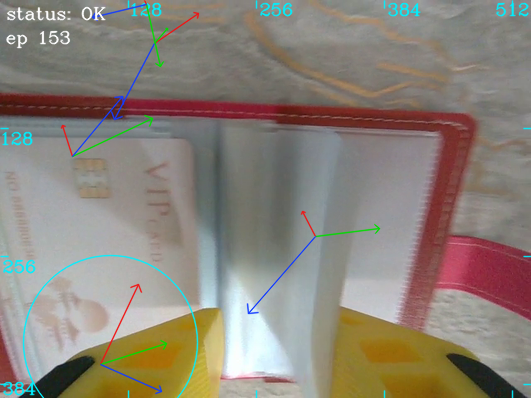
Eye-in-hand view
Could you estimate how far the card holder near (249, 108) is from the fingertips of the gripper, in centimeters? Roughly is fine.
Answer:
roughly 6 centimetres
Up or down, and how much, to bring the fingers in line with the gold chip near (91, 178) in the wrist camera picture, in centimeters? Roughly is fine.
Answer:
up: 4 centimetres
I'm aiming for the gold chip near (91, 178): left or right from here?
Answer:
left
